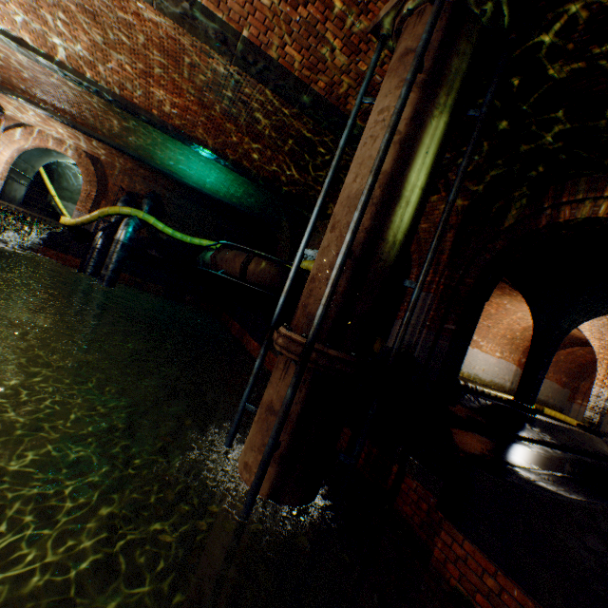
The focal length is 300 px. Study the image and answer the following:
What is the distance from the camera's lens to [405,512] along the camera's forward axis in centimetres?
395

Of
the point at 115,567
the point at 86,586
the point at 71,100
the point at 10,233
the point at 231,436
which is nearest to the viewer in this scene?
the point at 231,436

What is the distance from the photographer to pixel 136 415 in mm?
11531

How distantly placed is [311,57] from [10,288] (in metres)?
16.3

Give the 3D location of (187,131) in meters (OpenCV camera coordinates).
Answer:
(-3.39, -5.02, 8.84)

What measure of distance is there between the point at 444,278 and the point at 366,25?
4982mm

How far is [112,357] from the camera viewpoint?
49.2 ft

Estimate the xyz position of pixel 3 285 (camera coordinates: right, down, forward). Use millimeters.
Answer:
(-13553, -835, 13703)

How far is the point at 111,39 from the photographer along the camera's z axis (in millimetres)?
6508

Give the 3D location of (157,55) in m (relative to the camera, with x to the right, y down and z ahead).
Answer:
(-3.13, -5.30, 6.48)

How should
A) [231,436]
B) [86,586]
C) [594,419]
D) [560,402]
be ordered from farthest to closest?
1. [560,402]
2. [594,419]
3. [86,586]
4. [231,436]

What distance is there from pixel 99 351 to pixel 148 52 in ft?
43.5

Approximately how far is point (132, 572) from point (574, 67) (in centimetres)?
1062

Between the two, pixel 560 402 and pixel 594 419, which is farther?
pixel 560 402

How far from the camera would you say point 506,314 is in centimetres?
1509

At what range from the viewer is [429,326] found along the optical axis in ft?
23.0

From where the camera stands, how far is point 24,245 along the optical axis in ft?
45.3

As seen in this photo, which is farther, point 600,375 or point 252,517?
point 600,375

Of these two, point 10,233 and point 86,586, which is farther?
point 10,233

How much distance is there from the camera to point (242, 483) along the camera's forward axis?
11.0ft

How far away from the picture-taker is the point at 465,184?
614 cm

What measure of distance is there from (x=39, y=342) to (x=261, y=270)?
1172 centimetres

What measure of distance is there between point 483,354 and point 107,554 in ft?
55.4
